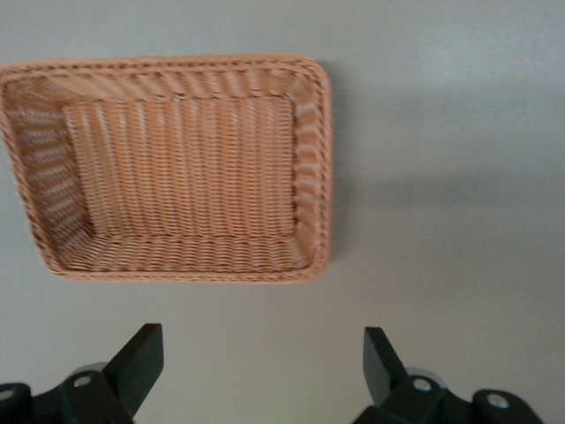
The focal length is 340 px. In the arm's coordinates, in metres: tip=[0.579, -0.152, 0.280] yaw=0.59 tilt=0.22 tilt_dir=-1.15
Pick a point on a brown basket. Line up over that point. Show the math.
Brown basket: at (161, 168)
Spot straight below the gripper: (284, 199)
Gap right in the picture ≈ -0.151 m
Gap up in the picture ≈ 0.040 m
Picture right, in the arm's axes = (cos(yaw), sin(yaw)) = (cos(0.59), sin(0.59)) = (0.831, 0.556)
Picture up, in the arm's axes = (-sin(yaw), cos(yaw)) = (-0.556, 0.831)
Move = gap right · picture right + gap up · picture up = -0.151 · (0.831, 0.556) + 0.040 · (-0.556, 0.831) = (-0.148, -0.051) m
Goal = tip + move = (0.579, -0.152) + (-0.148, -0.051) = (0.431, -0.203) m
Distance to move = √((-0.148)² + (-0.051)²) = 0.157 m
Lined up before the move (within 0.02 m)? 0.157 ≥ 0.02, so no
